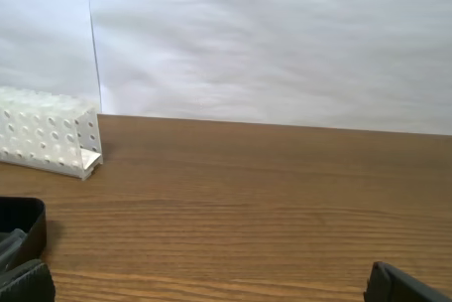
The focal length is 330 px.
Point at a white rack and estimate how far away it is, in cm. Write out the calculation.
Position in the image: (30, 128)
Edges: (23, 165), (37, 92)
Span in the image = sqrt((37 - 23)**2 + (165 - 92)**2) = 74 px
True span ~ 10.6 cm
Depth = focal length * true span / span in the image = 330 * 10.6 / 74 = 47.3 cm
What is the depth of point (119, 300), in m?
0.286
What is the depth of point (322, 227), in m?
0.382
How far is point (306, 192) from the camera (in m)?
0.443
